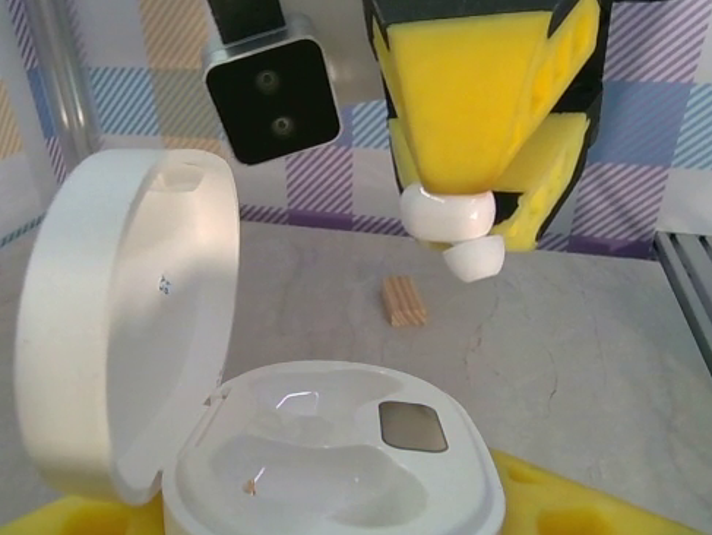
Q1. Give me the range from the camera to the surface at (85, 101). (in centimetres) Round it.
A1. ~75 centimetres.

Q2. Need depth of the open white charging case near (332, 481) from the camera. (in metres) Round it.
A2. ~0.06 metres.

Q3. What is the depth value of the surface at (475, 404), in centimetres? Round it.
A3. ~41 centimetres.

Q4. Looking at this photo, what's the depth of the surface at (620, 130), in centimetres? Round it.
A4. ~62 centimetres.

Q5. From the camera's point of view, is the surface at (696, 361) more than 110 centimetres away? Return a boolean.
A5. False

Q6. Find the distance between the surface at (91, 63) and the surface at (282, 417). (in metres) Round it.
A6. ~0.79 metres.

